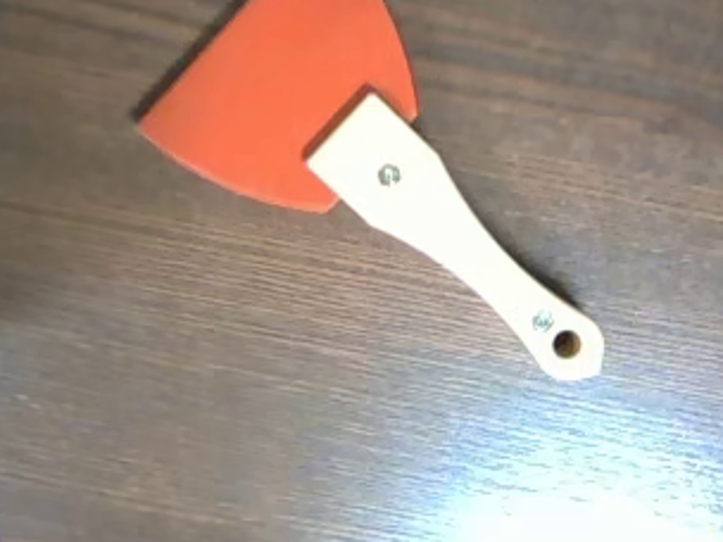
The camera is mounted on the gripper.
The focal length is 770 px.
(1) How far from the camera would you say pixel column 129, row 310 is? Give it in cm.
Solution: Roughly 28.9 cm from the viewpoint.
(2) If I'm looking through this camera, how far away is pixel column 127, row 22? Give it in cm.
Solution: Depth: 27.1 cm.
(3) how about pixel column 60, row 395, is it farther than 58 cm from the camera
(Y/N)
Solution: N
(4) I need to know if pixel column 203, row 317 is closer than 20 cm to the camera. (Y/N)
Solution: N
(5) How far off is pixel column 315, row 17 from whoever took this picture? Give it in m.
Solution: It's about 0.263 m away.
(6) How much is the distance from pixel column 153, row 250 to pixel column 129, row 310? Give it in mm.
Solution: I'd say 24 mm.
